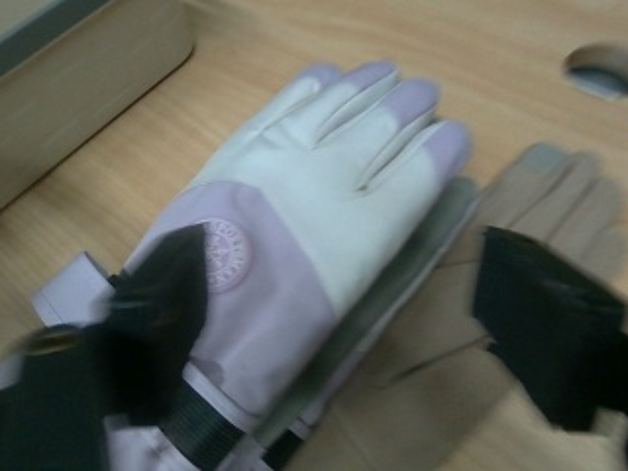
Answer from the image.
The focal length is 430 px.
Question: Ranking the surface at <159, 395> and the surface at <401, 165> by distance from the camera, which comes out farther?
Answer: surface at <401, 165>

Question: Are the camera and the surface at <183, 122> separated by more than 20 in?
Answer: no

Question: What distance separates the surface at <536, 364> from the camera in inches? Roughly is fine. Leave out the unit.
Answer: 3

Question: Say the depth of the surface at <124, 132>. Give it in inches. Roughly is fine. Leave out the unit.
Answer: 12

